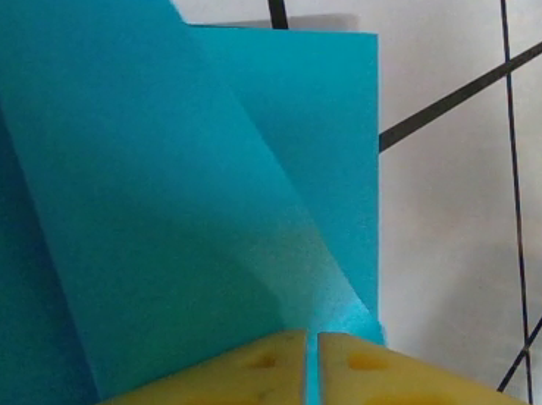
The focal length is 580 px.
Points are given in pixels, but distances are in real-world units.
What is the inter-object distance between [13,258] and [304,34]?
57 millimetres

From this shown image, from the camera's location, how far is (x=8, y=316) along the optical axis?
68mm

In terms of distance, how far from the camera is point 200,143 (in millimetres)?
74

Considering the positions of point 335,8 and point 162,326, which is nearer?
point 162,326

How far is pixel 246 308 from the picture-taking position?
82mm

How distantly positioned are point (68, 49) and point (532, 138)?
0.17 metres

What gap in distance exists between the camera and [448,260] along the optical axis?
0.15m

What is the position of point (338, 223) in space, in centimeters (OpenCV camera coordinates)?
(1.3, 0.4, 11.2)

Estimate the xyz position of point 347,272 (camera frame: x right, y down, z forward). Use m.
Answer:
(0.015, 0.014, 0.116)

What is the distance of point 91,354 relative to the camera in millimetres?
72

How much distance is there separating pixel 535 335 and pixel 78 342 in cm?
18.7

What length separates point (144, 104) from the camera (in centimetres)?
6.8

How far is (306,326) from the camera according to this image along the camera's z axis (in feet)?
0.30

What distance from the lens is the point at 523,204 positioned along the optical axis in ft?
0.63

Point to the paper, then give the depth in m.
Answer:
(127, 203), 0.069 m

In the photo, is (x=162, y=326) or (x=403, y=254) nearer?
(x=162, y=326)

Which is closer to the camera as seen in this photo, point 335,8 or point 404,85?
point 335,8
